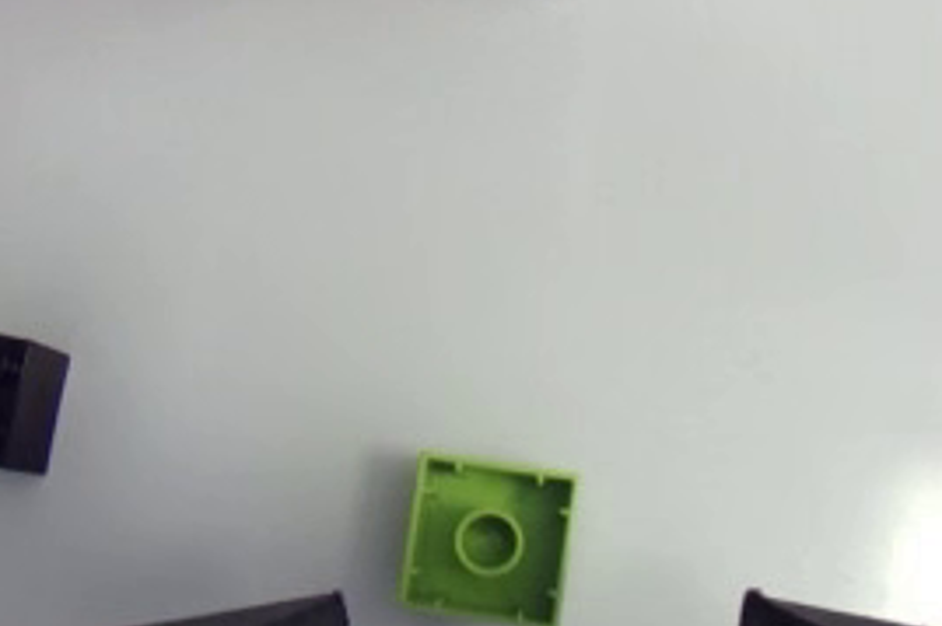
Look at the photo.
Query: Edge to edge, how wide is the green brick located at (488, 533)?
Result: 3.1 cm
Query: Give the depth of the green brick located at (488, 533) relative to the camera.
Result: 15.7 cm
